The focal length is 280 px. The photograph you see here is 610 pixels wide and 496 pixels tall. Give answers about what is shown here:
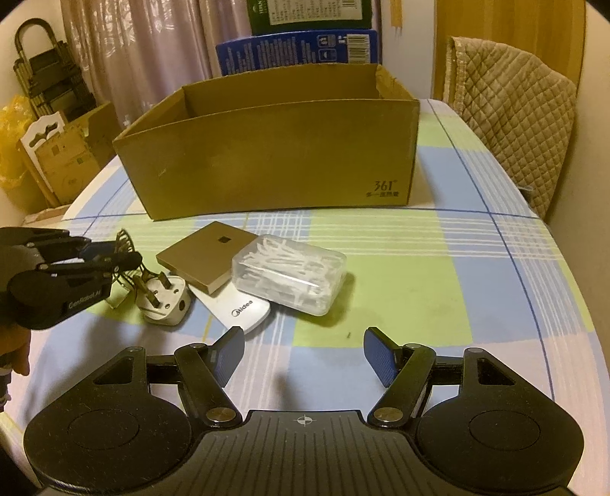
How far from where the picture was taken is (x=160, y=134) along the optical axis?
9.87 inches

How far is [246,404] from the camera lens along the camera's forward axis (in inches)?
7.38

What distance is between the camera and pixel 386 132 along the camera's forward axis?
0.247 meters

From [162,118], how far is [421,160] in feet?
1.283

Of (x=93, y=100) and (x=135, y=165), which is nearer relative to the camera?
(x=135, y=165)

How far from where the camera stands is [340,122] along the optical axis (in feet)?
0.795

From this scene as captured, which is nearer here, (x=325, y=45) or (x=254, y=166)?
(x=254, y=166)

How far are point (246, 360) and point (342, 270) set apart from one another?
10.5 centimetres

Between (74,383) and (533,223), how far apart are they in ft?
1.838

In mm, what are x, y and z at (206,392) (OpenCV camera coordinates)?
(-25, 33, 66)

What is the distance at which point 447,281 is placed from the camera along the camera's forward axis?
242mm

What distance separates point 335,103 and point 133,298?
0.279m

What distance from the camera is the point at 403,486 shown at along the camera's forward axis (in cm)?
3.6

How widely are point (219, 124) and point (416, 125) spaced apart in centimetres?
19.2

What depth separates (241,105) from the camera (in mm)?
420

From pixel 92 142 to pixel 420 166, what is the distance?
1.218 metres

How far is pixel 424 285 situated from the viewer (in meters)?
0.242

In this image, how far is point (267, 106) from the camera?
23.2cm

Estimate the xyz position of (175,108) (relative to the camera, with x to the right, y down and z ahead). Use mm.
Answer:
(-205, -249, 374)

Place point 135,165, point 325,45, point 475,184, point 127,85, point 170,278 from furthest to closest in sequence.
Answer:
point 127,85 → point 325,45 → point 475,184 → point 135,165 → point 170,278

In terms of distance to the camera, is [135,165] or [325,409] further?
[135,165]

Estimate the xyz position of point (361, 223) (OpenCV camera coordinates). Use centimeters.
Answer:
(6.3, -4.4, 30.4)

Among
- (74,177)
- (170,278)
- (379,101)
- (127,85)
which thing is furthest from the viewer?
(127,85)
